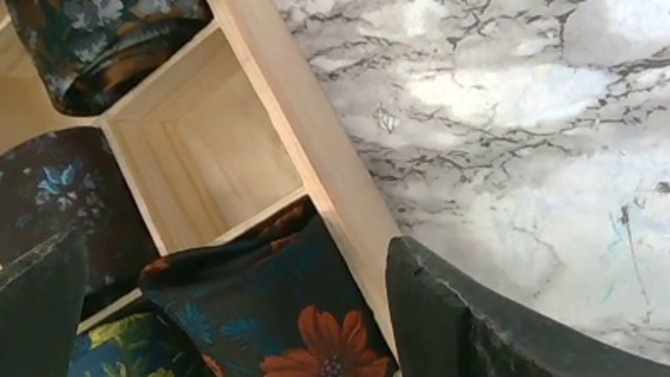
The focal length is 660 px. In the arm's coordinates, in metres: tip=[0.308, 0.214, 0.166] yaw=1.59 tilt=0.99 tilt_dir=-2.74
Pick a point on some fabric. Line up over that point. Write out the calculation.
Fabric: at (270, 304)
Spot straight below the gripper: (423, 215)
Gap right in the picture ≈ -0.025 m
Gap up in the picture ≈ -0.024 m
Picture right, in the arm's axes = (cos(yaw), sin(yaw)) = (cos(1.59), sin(1.59)) = (-0.019, 1.000)
Picture up, in the arm's axes = (-sin(yaw), cos(yaw)) = (-1.000, -0.019)
Move = gap right × picture right + gap up × picture up = -0.025 × (-0.019, 1.000) + (-0.024) × (-1.000, -0.019) = (0.024, -0.025) m
Goal = tip + move = (0.308, 0.214) + (0.024, -0.025) = (0.332, 0.189) m
Distance to move = √(0.024² + (-0.025)²) = 0.035 m
Already lined up (within 0.02 m)? 0.035 ≥ 0.02, so no
